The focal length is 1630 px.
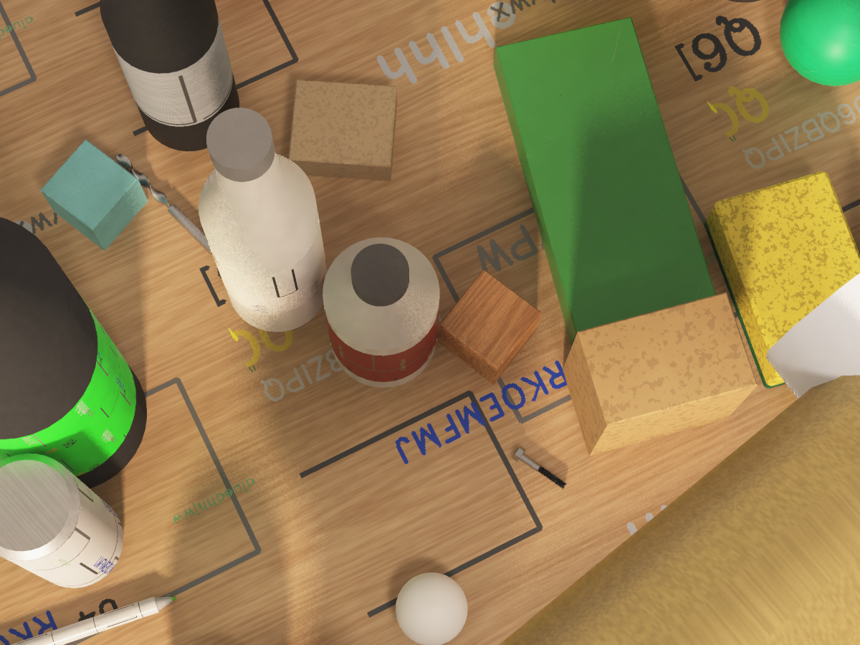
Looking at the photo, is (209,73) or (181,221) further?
(181,221)

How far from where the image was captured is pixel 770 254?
3.066ft

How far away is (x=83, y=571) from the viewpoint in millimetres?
868

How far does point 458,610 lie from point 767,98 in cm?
37.1

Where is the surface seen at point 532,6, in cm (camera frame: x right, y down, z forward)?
(6.4, -19.7, 101.4)

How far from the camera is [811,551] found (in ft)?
1.57

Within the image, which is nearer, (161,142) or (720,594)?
(720,594)

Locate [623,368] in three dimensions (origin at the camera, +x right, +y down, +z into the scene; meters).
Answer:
(0.103, 0.024, 0.863)

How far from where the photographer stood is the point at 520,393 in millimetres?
949

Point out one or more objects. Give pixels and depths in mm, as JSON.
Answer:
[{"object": "ball", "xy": [431, 608], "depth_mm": 876}, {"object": "box", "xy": [343, 130], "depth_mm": 963}]

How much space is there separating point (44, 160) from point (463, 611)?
372 millimetres

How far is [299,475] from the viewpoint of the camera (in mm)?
934

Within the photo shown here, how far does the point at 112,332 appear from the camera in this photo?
3.133 feet

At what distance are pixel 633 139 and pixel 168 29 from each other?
0.939ft

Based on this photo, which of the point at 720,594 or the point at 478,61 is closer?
the point at 720,594

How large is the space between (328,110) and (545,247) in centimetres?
15.2

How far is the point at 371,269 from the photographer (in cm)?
83.2

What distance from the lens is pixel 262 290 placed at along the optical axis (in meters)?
0.87
